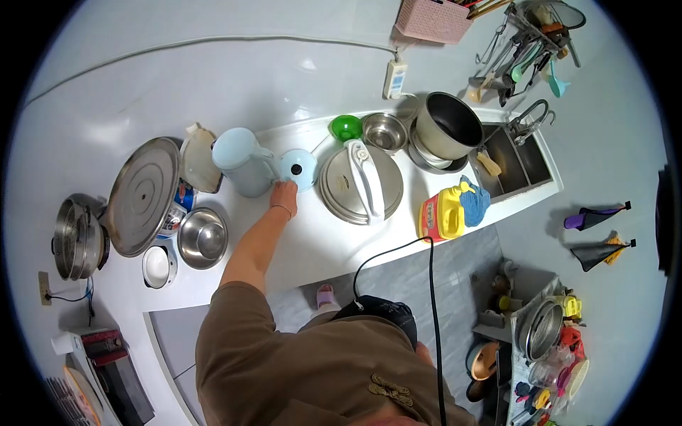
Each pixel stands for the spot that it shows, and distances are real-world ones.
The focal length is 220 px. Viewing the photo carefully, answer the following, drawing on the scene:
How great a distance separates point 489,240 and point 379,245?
4.715ft

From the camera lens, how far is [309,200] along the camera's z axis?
2.356ft

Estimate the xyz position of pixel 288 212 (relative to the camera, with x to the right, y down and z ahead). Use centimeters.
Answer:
(-14.3, -2.0, 59.2)

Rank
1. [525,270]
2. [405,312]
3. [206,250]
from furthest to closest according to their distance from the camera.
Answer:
[525,270] → [206,250] → [405,312]

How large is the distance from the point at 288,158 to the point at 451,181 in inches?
24.48

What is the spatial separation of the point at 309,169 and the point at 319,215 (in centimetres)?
16.1

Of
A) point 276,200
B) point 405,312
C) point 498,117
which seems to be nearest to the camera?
point 405,312

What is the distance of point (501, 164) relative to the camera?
1032mm

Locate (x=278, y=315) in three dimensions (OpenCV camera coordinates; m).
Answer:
(-0.410, 0.632, 1.314)

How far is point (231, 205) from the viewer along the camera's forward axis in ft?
2.27

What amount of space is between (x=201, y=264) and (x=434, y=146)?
842 mm

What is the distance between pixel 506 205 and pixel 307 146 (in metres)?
0.90

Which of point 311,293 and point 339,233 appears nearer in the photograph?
point 339,233

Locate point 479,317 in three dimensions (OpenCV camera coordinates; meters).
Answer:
(1.144, 0.796, 1.389)

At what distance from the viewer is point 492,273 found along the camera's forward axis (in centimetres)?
146.0

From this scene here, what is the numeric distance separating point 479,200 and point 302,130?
0.75 m

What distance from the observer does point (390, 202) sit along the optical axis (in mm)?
612

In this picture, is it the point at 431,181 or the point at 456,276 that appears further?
the point at 456,276

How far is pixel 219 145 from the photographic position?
49.7cm

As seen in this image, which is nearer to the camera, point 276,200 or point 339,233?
point 276,200

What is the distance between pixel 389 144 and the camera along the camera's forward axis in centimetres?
80.1

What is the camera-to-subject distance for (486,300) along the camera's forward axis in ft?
4.70

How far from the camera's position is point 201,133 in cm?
52.0
